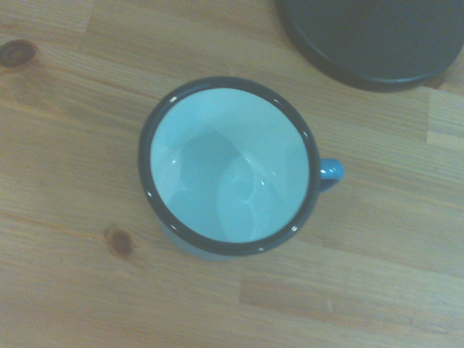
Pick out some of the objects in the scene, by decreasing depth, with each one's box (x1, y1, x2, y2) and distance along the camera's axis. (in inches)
black round base: [276, 0, 464, 91], 12.8 in
blue enamel mug: [138, 77, 344, 260], 11.2 in

